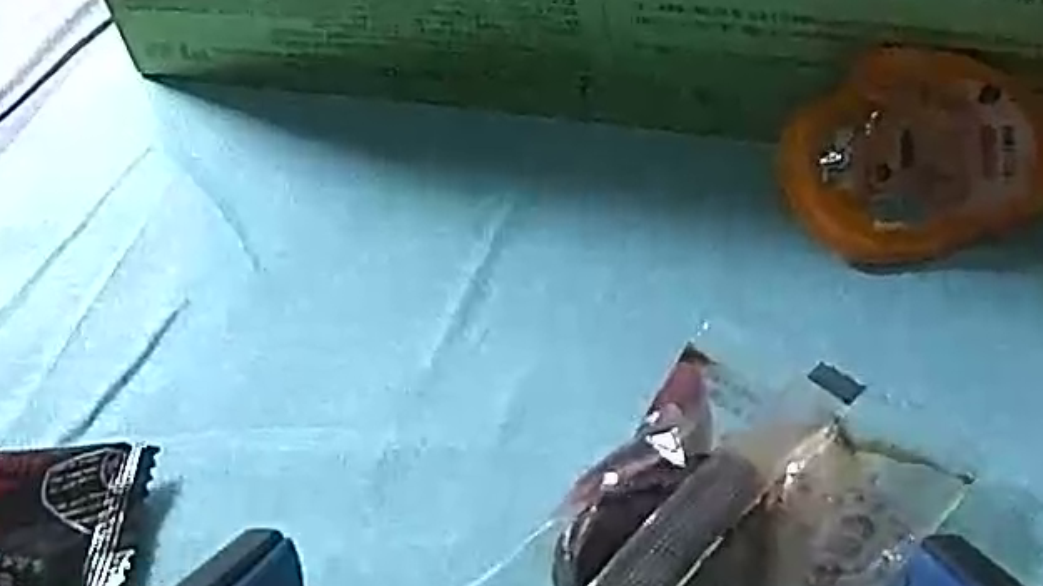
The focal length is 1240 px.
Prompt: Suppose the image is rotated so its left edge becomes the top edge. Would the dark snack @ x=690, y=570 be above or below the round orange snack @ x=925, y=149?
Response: above

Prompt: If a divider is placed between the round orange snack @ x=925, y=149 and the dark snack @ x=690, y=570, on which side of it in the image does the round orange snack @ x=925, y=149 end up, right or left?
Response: right

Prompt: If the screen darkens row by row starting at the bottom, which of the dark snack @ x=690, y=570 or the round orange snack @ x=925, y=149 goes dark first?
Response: the dark snack

